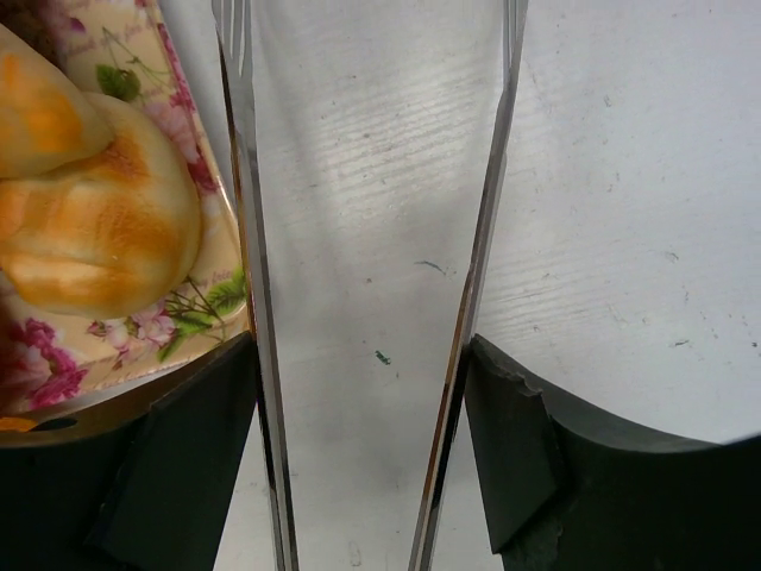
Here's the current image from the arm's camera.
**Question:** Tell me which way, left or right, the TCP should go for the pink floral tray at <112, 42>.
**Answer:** left

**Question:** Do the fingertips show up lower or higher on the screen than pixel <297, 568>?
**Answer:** higher

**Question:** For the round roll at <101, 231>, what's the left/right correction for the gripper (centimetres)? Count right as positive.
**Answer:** -8.5

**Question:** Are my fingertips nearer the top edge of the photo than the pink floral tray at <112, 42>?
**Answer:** no

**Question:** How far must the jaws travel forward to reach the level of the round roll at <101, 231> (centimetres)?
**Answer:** 2.9

